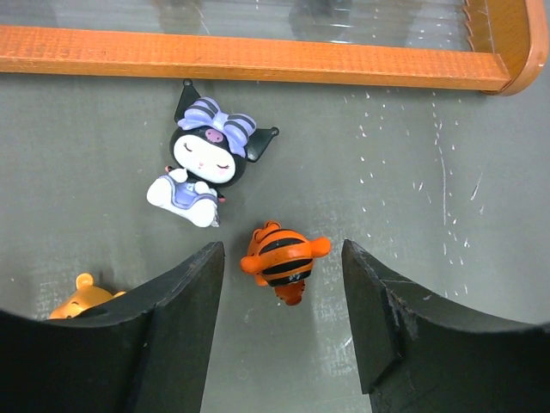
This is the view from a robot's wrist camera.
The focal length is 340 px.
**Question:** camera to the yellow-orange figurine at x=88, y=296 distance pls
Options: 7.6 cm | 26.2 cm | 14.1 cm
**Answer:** 14.1 cm

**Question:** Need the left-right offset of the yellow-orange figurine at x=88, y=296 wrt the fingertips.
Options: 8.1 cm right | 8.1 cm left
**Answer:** 8.1 cm left

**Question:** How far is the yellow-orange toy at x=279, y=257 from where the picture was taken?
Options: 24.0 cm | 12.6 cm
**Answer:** 12.6 cm

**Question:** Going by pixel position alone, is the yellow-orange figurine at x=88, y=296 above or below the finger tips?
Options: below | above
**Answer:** below

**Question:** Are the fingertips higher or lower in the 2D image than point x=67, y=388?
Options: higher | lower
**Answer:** higher

